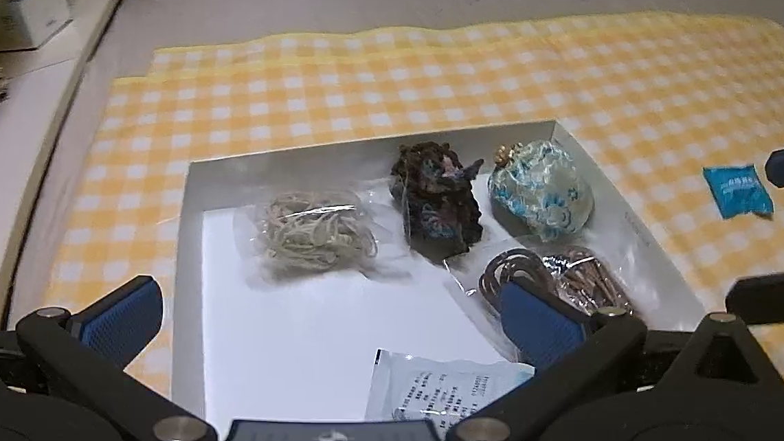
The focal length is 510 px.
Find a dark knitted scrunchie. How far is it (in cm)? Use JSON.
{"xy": [436, 203], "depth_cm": 35.0}
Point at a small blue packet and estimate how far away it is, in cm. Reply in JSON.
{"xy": [738, 187], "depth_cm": 35.7}
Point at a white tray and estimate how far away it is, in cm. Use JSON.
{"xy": [367, 145], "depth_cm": 39.7}
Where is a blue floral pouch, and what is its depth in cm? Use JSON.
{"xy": [539, 196], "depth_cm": 34.6}
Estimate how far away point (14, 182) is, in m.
0.404
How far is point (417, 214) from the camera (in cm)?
35.1
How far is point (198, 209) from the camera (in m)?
0.381
